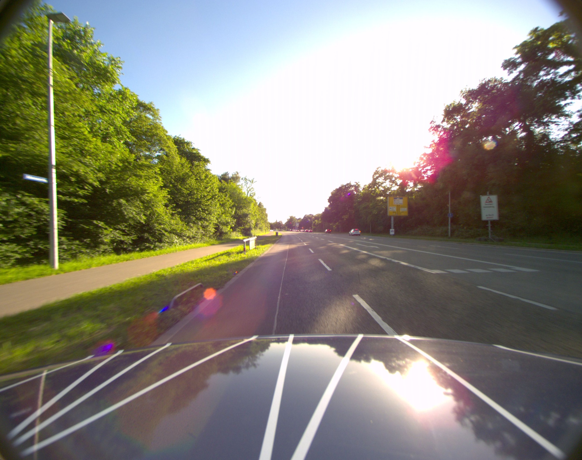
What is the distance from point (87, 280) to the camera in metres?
6.70

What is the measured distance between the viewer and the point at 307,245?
68.3 feet

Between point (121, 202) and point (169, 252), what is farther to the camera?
point (169, 252)

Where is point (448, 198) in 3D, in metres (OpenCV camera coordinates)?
(21.83, -4.76, 28.55)

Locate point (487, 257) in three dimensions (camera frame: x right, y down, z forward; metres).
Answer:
(10.21, 1.29, 10.66)

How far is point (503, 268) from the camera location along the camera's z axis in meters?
7.71

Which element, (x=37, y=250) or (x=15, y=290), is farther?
(x=37, y=250)

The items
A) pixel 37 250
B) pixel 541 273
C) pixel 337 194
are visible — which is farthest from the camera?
pixel 337 194

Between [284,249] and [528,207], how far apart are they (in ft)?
75.4

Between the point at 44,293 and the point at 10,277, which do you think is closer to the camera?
the point at 44,293

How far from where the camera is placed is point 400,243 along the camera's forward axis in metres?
20.5

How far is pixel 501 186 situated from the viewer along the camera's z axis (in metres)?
21.0

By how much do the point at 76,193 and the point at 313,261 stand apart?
10829 mm

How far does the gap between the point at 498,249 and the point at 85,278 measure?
21784mm

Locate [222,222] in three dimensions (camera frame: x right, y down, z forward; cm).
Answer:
(-936, -128, 2733)

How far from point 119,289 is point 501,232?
29.6 m

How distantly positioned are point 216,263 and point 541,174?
27.7 m

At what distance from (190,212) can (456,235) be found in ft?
96.7

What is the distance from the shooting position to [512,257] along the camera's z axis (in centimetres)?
1046

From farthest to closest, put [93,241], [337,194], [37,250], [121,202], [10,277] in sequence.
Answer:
[337,194]
[121,202]
[93,241]
[37,250]
[10,277]

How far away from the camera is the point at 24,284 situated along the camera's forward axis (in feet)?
19.7

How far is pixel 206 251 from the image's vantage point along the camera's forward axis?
51.2ft

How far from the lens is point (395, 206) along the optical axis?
32.7 metres
